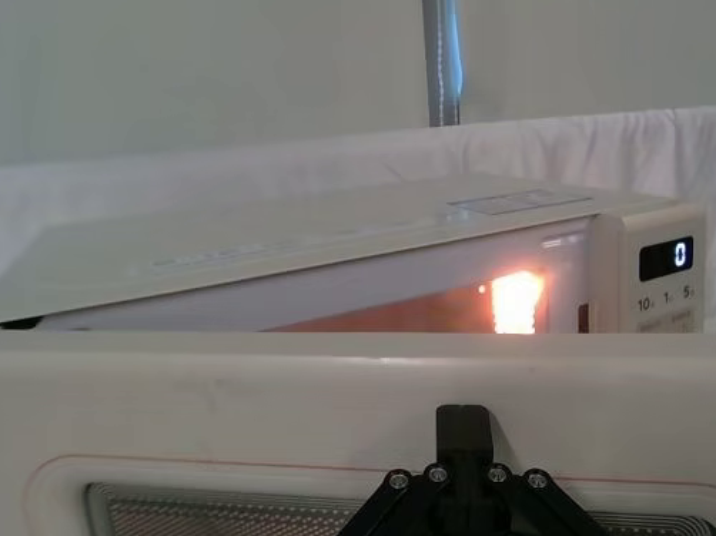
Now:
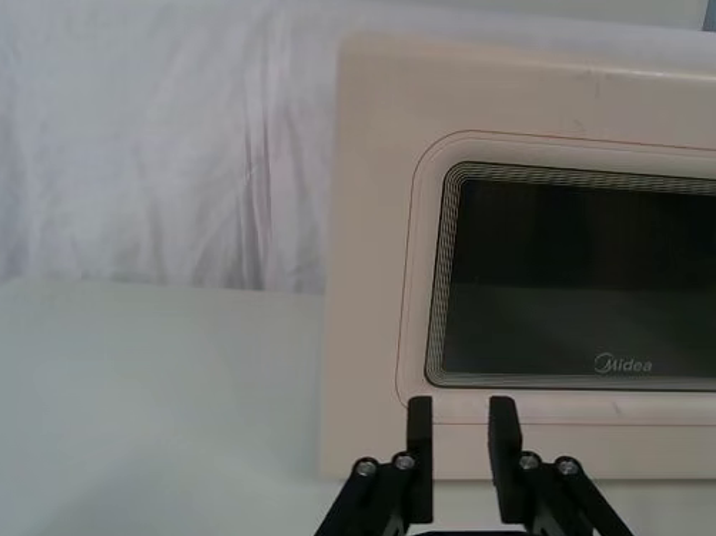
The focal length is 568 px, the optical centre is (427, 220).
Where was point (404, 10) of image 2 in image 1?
[107, 168]
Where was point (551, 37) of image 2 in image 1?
[274, 166]
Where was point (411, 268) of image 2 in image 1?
out of view
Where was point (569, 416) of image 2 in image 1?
out of view
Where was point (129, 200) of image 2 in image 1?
out of view
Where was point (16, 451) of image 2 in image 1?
out of view
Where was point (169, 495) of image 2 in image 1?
out of view
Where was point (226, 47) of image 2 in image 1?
out of view
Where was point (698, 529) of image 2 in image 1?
out of view
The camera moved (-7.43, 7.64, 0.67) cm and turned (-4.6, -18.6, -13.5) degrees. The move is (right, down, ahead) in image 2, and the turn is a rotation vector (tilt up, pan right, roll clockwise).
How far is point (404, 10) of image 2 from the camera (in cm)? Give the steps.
Match in image 1: (107, 168)
Lens distortion: small
Without the rotation = (107, 168) rotated by (4.6, 18.6, 13.5) degrees = (338, 84)
Disparity in y = 84 - 10 = 74 px
Pixels from centre = 84 - 220 = -136 px
Depth = (focal length * move down - pixels from centre * move ahead) / disparity = (568 * 7.64 - (-136) * 0.67) / 74 = (4339.52 - (-91.12)) / 74 = 4430.64 / 74 = 59.9 cm
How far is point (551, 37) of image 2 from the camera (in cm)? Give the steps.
Match in image 1: (274, 166)
Lens distortion: small
Without the rotation = (274, 166) rotated by (4.6, 18.6, 13.5) degrees = (482, 110)
Disparity in y = 110 - 37 = 73 px
Pixels from centre = 110 - 220 = -110 px
Depth = (focal length * move down - pixels from centre * move ahead) / disparity = (568 * 7.64 - (-110) * 0.67) / 73 = (4339.52 - (-73.7)) / 73 = 4413.22 / 73 = 60.5 cm
